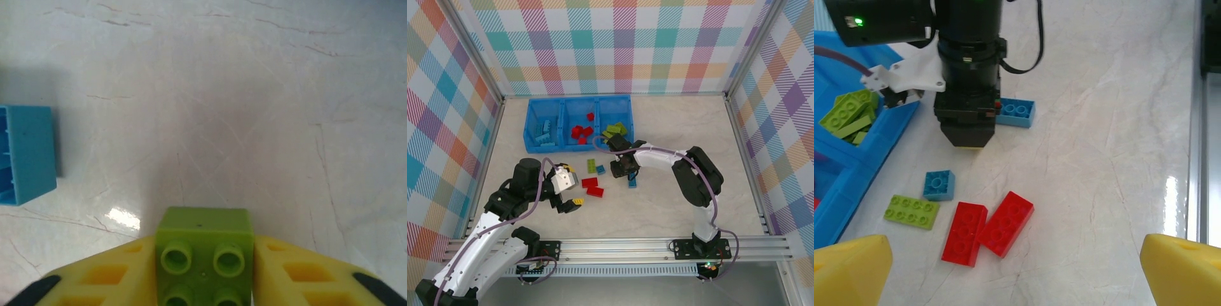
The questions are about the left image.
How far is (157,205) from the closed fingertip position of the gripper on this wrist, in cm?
2.4

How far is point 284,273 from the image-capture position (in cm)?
6.3

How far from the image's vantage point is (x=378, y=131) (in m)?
0.086

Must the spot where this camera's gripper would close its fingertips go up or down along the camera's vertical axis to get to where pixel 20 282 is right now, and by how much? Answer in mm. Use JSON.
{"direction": "down", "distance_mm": 23}

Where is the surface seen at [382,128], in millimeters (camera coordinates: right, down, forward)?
(63, -9, 86)

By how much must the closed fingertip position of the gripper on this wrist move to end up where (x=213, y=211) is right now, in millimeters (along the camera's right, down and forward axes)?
(3, -13, 1)

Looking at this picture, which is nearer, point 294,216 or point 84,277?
point 84,277

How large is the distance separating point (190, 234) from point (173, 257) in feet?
0.033

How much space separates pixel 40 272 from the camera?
0.110 m

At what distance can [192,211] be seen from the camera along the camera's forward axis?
0.307ft

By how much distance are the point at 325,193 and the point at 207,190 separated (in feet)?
0.144

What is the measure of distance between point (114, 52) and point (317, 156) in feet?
0.272

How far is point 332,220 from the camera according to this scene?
93 mm

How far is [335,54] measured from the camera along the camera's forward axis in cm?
8.4

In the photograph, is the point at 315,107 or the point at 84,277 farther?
the point at 315,107

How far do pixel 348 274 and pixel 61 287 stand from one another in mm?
70

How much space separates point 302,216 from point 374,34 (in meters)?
0.067

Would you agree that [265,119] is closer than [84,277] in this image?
No

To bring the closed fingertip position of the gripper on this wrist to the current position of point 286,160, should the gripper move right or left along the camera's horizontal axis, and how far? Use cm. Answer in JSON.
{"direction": "right", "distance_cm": 3.0}

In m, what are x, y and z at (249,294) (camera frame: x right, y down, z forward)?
(0.016, 0.046, 0.081)

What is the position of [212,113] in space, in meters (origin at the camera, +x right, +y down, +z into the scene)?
(0.004, -0.015, 0.091)

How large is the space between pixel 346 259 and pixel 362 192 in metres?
0.027

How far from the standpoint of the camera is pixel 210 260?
0.079 m

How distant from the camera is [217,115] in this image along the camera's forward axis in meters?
0.091

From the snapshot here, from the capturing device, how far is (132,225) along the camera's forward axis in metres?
0.102
